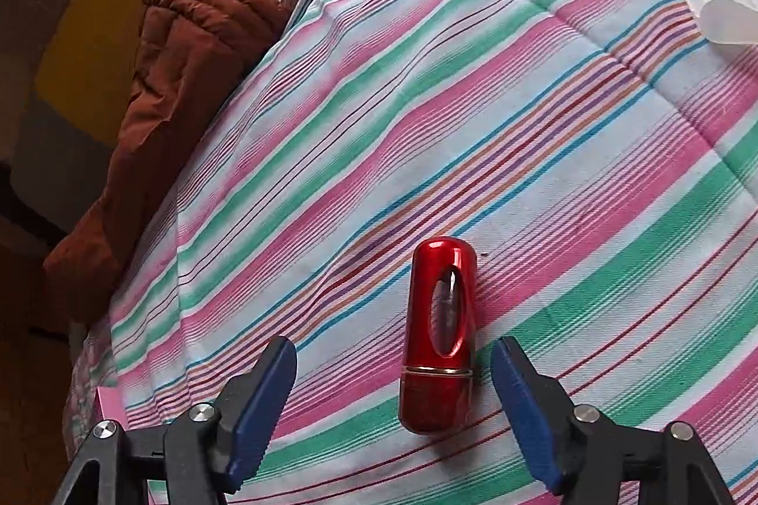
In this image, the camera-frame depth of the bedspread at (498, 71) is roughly 161 millimeters.
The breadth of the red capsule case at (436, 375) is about 24 millimeters.
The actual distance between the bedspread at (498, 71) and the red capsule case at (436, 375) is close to 146 millimeters.
